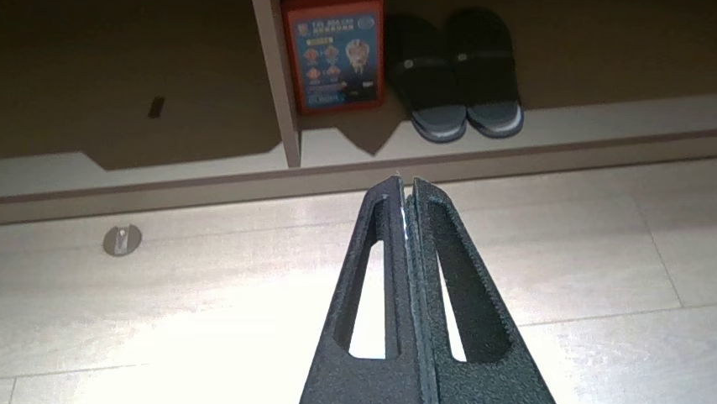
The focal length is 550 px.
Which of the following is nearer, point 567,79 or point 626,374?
point 626,374

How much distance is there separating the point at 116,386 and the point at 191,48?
22.42 inches

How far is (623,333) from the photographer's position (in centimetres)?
74.7

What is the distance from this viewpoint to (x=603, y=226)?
0.840m

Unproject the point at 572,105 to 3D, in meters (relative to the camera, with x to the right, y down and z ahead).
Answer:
(0.341, -0.154, 0.877)

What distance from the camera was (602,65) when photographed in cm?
92.3

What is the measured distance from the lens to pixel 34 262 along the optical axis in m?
0.824

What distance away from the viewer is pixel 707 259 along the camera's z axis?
31.74 inches

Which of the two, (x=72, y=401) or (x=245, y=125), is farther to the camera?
(x=245, y=125)

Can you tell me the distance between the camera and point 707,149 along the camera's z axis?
34.55 inches

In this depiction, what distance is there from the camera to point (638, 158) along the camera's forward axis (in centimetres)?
88.1

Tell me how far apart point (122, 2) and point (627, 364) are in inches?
41.00

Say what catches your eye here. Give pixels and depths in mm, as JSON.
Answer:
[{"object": "floor", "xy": [222, 348], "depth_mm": 743}, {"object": "red printed box", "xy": [331, 37], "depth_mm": 764}]

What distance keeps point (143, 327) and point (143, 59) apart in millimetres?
470

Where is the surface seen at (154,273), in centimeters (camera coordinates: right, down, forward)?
(-30.4, 10.6, 80.8)

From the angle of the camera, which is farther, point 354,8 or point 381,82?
point 381,82

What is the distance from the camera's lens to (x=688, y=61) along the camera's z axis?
0.922 m

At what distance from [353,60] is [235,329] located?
420mm
